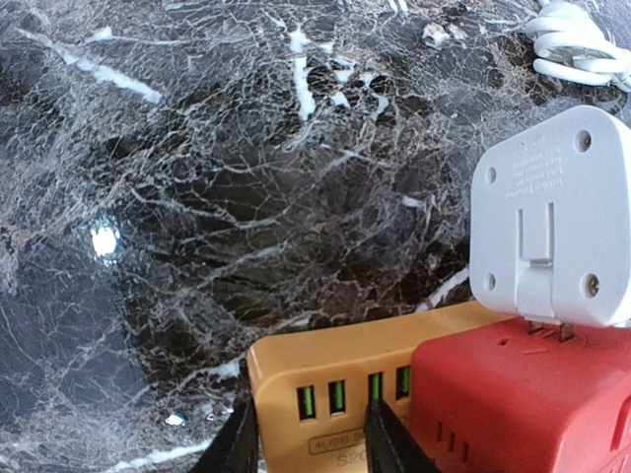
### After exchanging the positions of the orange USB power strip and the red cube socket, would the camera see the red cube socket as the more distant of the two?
Yes.

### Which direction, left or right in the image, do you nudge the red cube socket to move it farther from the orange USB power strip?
Right.

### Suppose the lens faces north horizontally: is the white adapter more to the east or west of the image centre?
East.

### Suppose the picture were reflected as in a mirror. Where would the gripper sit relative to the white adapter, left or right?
Right.

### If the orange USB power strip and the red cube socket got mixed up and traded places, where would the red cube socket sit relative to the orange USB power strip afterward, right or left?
Left.

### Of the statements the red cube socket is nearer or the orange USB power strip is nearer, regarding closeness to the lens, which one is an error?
The orange USB power strip is nearer.

